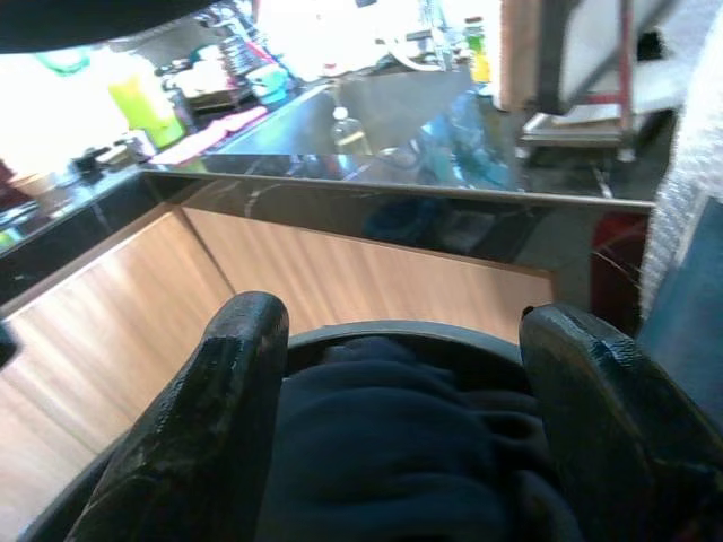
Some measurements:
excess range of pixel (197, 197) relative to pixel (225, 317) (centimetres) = 96.0
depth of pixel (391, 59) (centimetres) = 111.1
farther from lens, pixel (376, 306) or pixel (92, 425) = pixel (92, 425)
